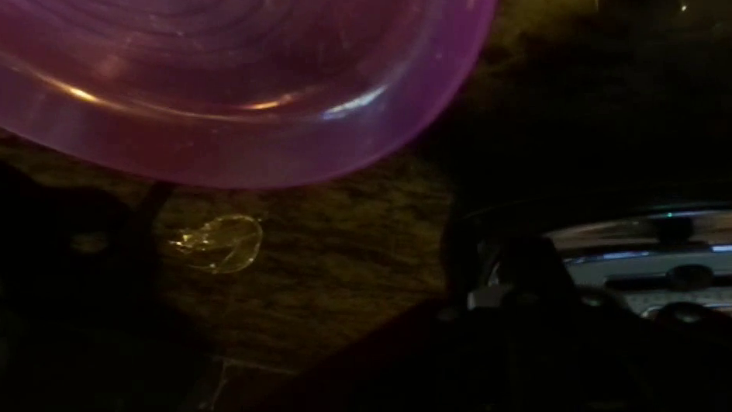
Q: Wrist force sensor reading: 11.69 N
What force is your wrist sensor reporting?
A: 11.69 N
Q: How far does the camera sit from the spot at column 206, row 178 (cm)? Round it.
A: About 20 cm
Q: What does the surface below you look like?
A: It is a dark brownish surface with a mottled or grainy look, in dim light.
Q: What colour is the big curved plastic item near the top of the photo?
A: It is purple.
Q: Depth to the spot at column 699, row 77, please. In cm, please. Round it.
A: About 17 cm
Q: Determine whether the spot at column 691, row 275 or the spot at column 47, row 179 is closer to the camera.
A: The spot at column 691, row 275
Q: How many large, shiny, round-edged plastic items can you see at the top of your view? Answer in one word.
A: One.
